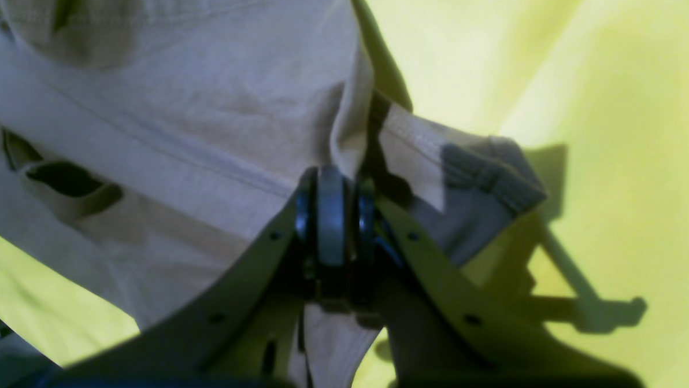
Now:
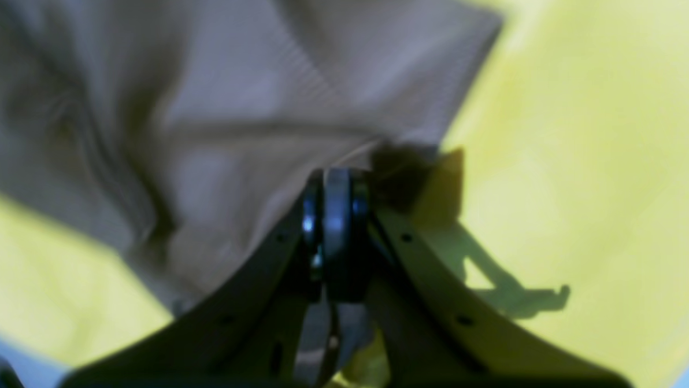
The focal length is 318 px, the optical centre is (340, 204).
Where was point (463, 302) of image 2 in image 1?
on the gripper
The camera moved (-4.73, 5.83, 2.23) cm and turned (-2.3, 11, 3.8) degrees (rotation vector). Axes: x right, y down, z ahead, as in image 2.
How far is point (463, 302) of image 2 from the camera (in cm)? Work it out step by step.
In image 1: it moves with the camera, so can't triangulate
Depth ≈ 6.4 cm
